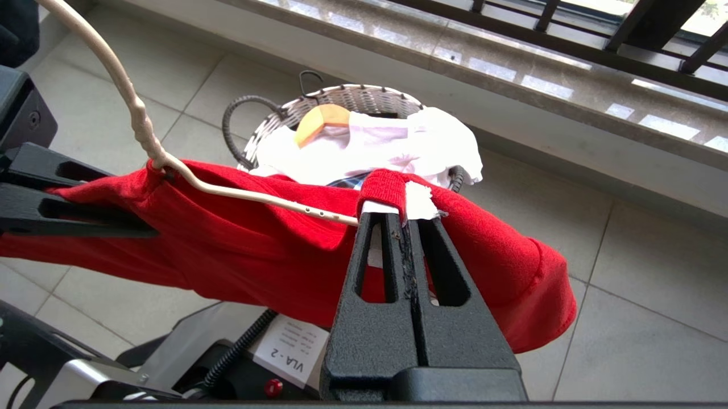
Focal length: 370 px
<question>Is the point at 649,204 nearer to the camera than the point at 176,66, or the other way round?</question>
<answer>The point at 649,204.</answer>
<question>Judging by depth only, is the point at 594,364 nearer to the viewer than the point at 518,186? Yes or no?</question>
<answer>Yes.</answer>
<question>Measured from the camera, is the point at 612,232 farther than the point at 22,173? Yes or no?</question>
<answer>Yes.</answer>
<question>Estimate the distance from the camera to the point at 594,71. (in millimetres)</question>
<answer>Around 733 mm.</answer>
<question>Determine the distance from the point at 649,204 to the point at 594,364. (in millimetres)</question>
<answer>Around 405 mm.</answer>
